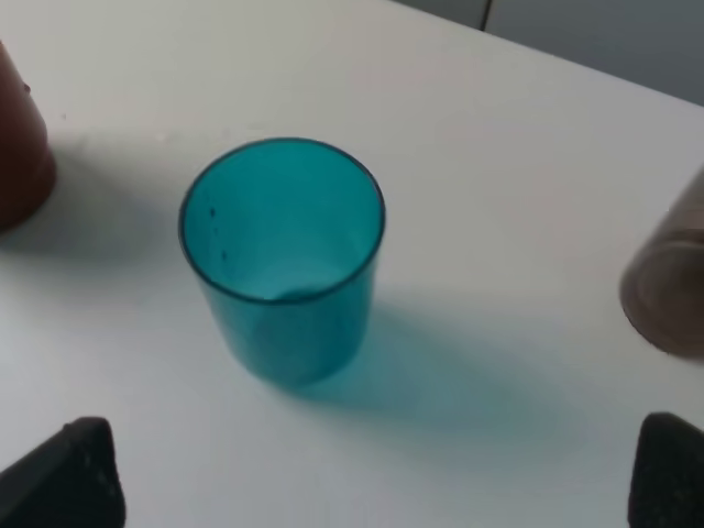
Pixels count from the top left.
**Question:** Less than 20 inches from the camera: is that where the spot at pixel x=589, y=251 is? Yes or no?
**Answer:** yes

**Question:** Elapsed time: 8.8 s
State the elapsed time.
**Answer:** The elapsed time is 8.8 s.

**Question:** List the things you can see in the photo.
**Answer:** A translucent teal cup, part of a reddish-brown object, part of a brownish-grey object, a white table and two black gripper fingertips are in view.

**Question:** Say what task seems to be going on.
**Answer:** The gripper seems to be moving in to pick up a cup from the table.

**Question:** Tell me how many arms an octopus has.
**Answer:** An octopus has eight arms.

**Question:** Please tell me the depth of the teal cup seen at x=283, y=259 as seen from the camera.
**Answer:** 13.1 inches

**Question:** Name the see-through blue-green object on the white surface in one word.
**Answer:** Cup

